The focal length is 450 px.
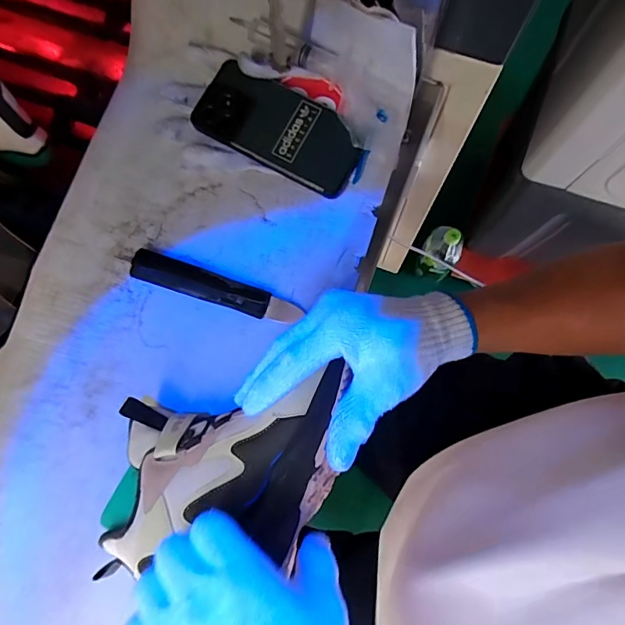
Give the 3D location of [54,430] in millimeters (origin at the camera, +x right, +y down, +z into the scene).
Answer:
(-229, 104, 400)

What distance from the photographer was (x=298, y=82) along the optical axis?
0.441 meters

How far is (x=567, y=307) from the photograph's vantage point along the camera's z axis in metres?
0.362

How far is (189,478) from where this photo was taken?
0.326 m

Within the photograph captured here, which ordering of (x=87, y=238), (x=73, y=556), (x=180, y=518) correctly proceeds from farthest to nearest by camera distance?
(x=87, y=238), (x=73, y=556), (x=180, y=518)

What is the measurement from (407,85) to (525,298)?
0.718 feet

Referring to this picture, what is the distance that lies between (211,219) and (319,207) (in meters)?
0.105

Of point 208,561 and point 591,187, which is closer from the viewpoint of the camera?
point 208,561

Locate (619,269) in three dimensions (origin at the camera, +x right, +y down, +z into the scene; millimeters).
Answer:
(251, -35, 370)

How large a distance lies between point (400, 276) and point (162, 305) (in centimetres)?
76.1

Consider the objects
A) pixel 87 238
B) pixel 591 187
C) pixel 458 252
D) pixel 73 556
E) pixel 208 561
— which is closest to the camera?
pixel 208 561

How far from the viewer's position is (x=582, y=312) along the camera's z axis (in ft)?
1.196

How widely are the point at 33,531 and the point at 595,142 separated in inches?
29.29

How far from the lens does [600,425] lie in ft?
1.066

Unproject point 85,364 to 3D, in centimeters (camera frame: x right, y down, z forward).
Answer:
(-20.7, 4.7, 41.2)

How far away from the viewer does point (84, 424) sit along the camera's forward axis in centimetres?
40.1

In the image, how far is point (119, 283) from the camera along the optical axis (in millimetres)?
427

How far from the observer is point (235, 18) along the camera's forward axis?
441mm

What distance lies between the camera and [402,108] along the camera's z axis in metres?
0.433

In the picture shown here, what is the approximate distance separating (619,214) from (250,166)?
58.8cm

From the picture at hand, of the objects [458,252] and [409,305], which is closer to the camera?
[409,305]

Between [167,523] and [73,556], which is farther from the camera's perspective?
[73,556]

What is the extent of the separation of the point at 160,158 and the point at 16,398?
26.0 cm
